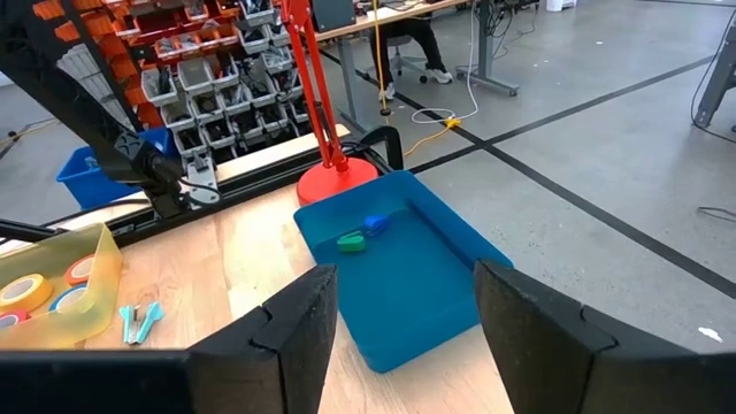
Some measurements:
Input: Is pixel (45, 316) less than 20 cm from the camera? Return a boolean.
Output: False
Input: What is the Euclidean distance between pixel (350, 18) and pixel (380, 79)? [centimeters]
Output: They're about 58.9 cm apart.
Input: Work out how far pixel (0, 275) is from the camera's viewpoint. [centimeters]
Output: Maybe 56.7 cm.
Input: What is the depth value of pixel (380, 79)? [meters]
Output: 2.820 m from the camera.
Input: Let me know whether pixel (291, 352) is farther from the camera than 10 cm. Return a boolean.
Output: False
